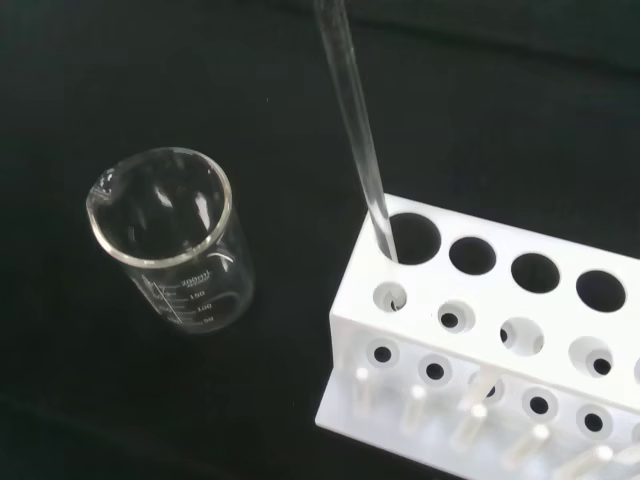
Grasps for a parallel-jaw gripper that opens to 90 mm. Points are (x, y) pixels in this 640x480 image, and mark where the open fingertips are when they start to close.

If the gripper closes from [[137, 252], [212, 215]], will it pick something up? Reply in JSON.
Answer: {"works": false, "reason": "too_narrow"}

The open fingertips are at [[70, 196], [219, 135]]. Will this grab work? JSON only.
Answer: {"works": false, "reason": "slips"}

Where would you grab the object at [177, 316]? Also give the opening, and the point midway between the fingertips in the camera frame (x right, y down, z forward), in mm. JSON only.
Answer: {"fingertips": [[92, 271], [253, 197]], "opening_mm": 90, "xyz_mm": [-77, -4, 320]}

